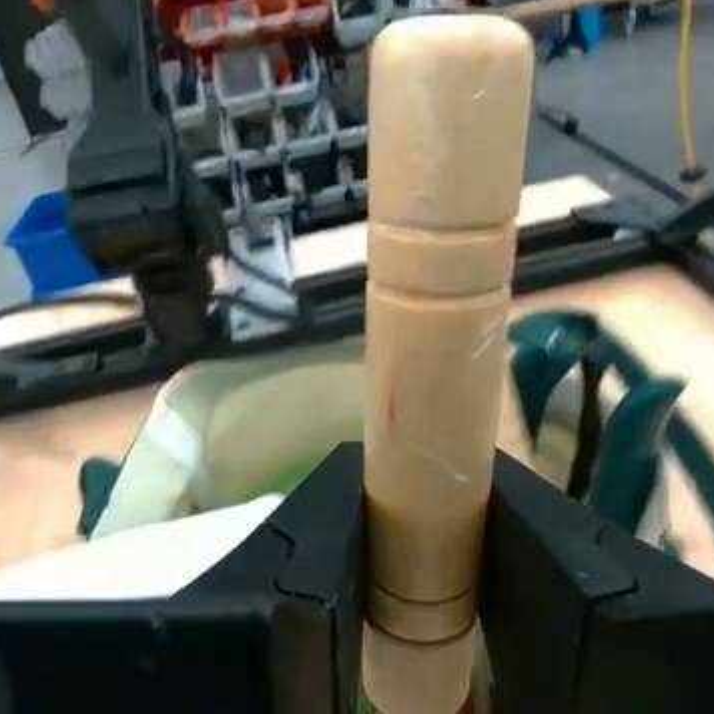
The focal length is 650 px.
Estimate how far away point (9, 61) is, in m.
4.05
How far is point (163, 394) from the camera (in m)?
0.21
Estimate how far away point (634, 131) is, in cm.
299.0
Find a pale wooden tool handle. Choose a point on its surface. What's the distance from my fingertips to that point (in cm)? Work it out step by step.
Where the fingertips would meet: at (408, 467), depth ≈ 10.9 cm
Pale wooden tool handle: at (452, 63), depth ≈ 6.3 cm
Ahead = object depth − fingertip depth = 6.3 − 10.9 = -4.6 cm
Right of the fingertips ≈ 0.0 cm
Down from the fingertips ≈ -4.7 cm
Distance = √(ahead² + right² + down²) = √((-4.6)² + 0.0² + (-4.7)²) = 6.6 cm
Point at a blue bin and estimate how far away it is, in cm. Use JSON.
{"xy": [51, 255], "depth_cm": 204.1}
